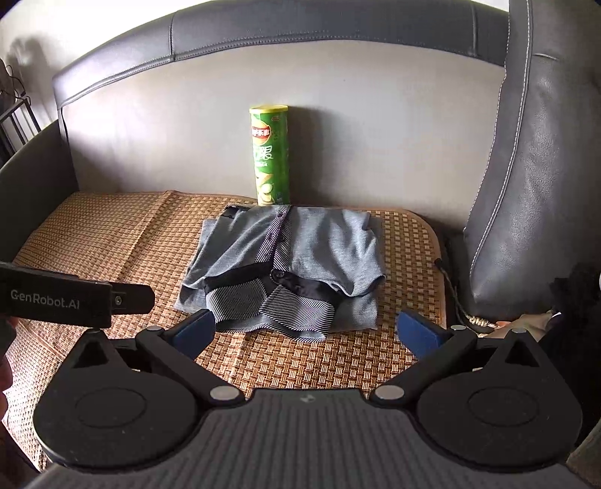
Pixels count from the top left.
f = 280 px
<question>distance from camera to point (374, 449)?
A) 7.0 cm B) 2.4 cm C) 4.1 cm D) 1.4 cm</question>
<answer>C) 4.1 cm</answer>
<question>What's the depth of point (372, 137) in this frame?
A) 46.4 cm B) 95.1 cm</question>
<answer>A) 46.4 cm</answer>
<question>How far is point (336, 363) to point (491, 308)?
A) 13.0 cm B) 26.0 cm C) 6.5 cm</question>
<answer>B) 26.0 cm</answer>
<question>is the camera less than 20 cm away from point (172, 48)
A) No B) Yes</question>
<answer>A) No</answer>
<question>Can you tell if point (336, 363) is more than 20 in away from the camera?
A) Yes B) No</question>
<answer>B) No</answer>
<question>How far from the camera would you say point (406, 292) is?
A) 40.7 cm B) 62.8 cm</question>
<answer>A) 40.7 cm</answer>
